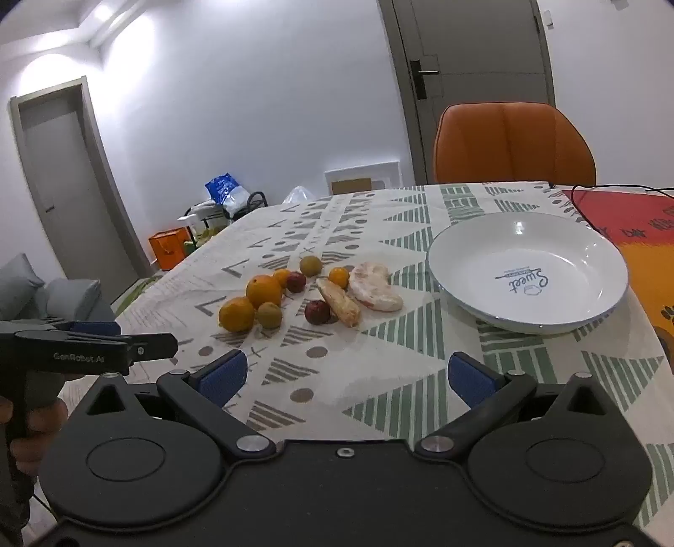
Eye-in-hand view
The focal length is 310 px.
Tell me the distance from the viewpoint to point <96, 297>. Answer in m. Tell me briefly.
Looks like 1.232 m.

Which one is deeper in the image, point <572, 390> or point <546, 294>? Tell me briefly.
That would be point <546, 294>.

How far into the scene is point <375, 128>, counting from the camera (m)? Tell me briefly.
It's about 1.652 m away.

What's the distance to point <384, 43> from the camera position (m)? Tell me briefly.
Its depth is about 1.358 m.

